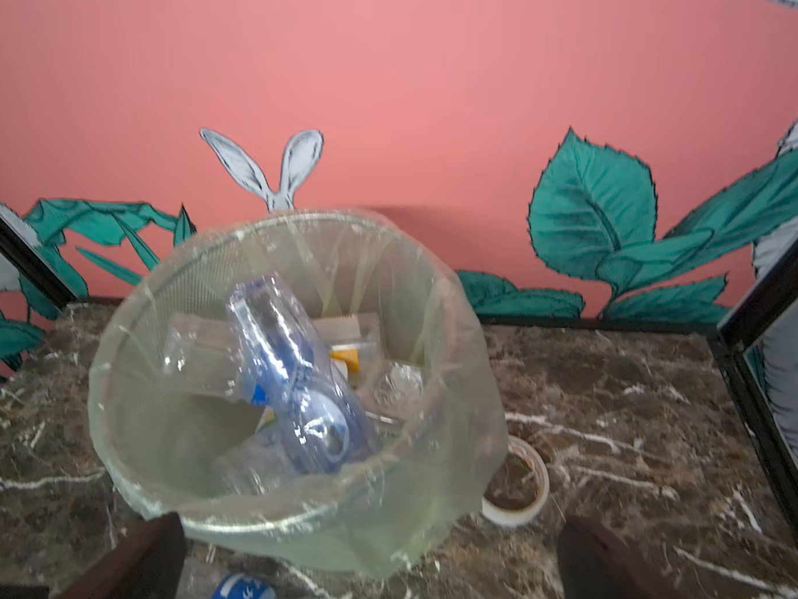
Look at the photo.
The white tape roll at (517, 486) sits forty-three centimetres from the gripper's fingertips.
